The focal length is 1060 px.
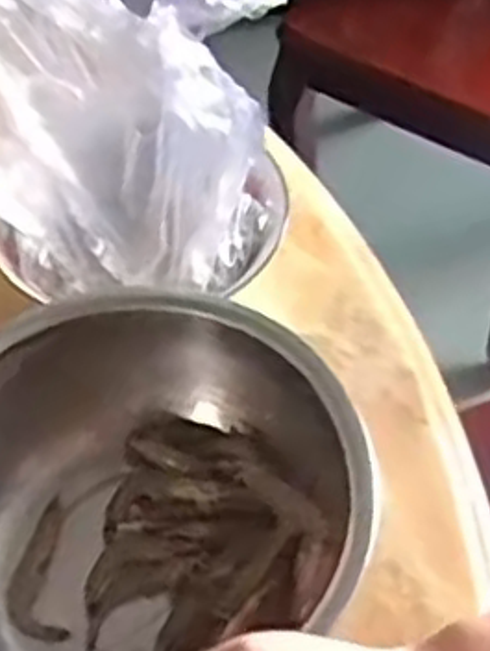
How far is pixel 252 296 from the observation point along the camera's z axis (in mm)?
617

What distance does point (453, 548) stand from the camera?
0.530 meters

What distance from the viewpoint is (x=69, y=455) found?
21.04 inches

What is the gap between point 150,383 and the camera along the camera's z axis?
0.539 m

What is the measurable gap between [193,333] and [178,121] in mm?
108

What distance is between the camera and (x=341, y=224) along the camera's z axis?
672 mm

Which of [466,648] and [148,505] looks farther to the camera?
[148,505]

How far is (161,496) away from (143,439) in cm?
3.2

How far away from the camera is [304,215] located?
2.197 feet

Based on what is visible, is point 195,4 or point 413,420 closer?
point 195,4

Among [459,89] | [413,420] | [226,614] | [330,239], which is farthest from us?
[459,89]

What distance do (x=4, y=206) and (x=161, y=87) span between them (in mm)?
124

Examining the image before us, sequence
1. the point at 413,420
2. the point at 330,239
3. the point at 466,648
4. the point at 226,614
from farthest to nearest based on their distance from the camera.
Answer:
1. the point at 330,239
2. the point at 413,420
3. the point at 226,614
4. the point at 466,648

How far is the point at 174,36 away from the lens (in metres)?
0.459

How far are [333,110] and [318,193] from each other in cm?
81.7

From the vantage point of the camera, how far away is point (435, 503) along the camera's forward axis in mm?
546

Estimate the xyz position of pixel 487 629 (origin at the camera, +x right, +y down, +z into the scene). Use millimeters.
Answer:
(75, 93, 337)

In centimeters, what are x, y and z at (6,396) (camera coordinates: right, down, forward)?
(-11.5, 3.4, 51.8)

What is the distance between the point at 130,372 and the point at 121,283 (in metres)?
0.048

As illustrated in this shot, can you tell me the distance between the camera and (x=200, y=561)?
1.696 feet

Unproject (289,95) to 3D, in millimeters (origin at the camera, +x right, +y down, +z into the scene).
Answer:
(64, -329, 1500)

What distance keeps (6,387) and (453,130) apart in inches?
37.93

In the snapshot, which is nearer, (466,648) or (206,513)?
(466,648)
